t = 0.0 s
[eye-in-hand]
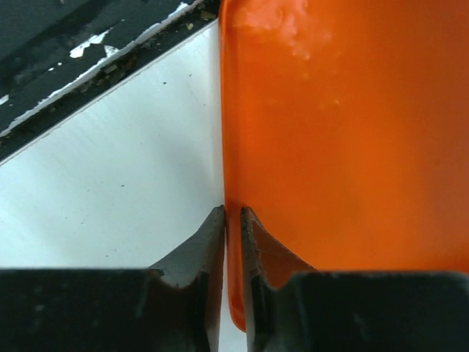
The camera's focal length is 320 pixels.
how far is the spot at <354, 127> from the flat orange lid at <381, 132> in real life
1.5cm.
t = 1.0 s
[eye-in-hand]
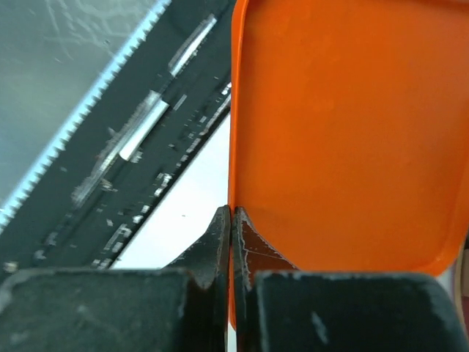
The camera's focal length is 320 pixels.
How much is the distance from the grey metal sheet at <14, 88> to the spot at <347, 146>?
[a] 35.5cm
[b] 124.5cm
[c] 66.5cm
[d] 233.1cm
a
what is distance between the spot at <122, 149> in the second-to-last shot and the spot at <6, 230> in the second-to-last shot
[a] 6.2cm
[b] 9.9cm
a
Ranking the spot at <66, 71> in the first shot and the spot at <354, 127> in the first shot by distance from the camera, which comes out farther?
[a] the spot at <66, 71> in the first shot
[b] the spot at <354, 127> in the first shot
b
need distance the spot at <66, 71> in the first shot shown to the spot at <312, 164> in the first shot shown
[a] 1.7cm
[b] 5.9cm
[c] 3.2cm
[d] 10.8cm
d
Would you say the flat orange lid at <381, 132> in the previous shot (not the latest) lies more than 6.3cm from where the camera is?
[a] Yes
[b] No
a
